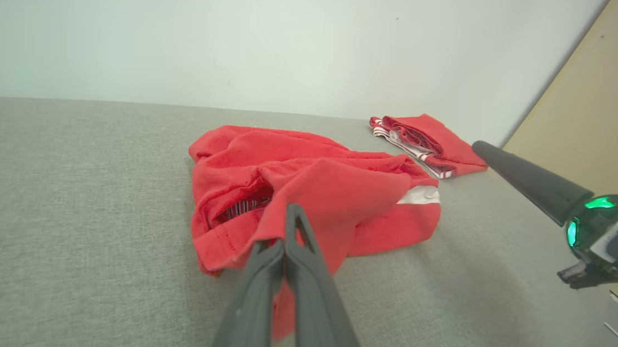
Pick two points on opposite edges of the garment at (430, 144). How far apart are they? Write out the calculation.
Physical span ≈ 17.0 cm
Edges: (389, 116), (471, 172)
Span in the image = √((471 - 389)² + (172 - 116)²) = 99 px
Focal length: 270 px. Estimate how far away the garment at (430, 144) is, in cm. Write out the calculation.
Distance = focal length × physical span / span in the image = 270 × 17.0 / 99 = 46.4 cm
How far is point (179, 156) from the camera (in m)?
0.28
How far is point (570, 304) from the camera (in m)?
0.27
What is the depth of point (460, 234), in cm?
31.0
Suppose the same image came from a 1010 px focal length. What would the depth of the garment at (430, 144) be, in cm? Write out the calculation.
Distance = focal length × physical span / span in the image = 1010 × 17.0 / 99 = 173.4 cm
